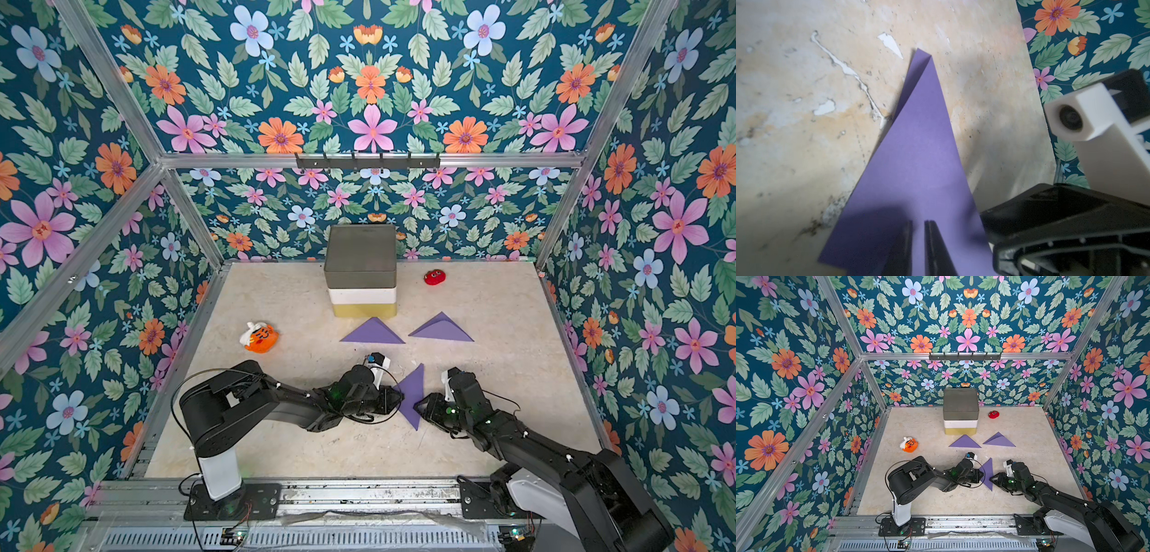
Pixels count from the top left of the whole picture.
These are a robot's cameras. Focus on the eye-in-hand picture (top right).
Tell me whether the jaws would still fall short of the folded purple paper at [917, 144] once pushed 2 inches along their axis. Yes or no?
No.

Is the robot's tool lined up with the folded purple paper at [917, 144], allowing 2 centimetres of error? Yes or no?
No.

